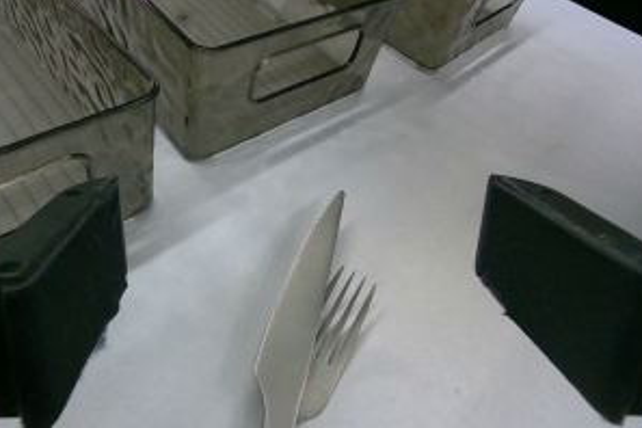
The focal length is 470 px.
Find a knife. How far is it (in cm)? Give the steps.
Location: (286, 351)
Opposite edges: (277, 303), (319, 314)
Size in pixels = sqrt((319 - 277)^2 + (314 - 303)^2) = 43 px
Actual size ≈ 1.8 cm
Distance = focal length * actual size / size in pixels = 470 * 1.8 / 43 = 19.7 cm
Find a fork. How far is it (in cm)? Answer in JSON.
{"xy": [338, 333], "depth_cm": 21.1}
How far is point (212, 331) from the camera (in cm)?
20.3
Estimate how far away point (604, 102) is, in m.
0.382
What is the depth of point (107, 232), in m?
0.088
